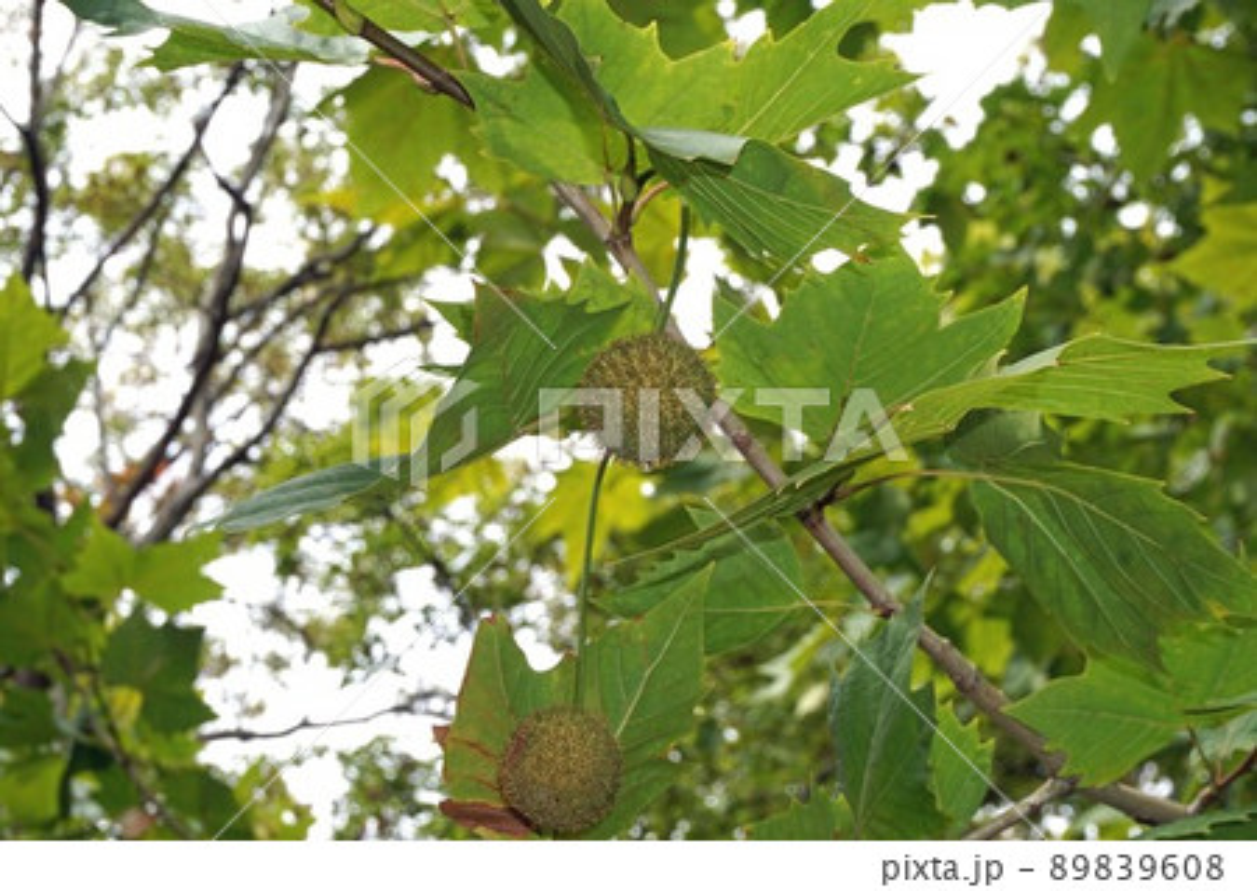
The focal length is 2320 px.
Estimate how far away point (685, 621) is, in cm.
51.9
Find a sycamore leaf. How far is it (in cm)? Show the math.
Location: (1009, 392)
Endpoints: (635, 560), (1238, 347)
Span in the image = √((1238 − 635)² + (560 − 347)²) = 640 px
Actual span ≈ 13.3 cm
Depth = focal length × actual span / span in the image = 2320 × 13.3 / 640 = 48.2 cm
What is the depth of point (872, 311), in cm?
49.3
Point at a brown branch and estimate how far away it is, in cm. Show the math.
Location: (867, 576)
Endpoints: (554, 185), (1152, 822)
Span in the image = √((1152 − 554)² + (822 − 185)²) = 874 px
Actual span ≈ 20.5 cm
Depth = focal length × actual span / span in the image = 2320 × 20.5 / 874 = 54.4 cm
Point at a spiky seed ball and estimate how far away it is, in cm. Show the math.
Location: (646, 398)
Endpoints: (638, 465), (657, 333)
Span in the image = √((657 − 638)² + (465 − 333)²) = 133 px
Actual span ≈ 2.8 cm
Depth = focal length × actual span / span in the image = 2320 × 2.8 / 133 = 48.8 cm
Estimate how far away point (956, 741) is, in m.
0.57
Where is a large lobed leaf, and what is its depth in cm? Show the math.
Location: (476, 395)
Endpoints: (224, 529), (632, 289)
Span in the image = √((632 − 224)² + (529 − 289)²) = 473 px
Actual span ≈ 9.7 cm
Depth = focal length × actual span / span in the image = 2320 × 9.7 / 473 = 47.6 cm
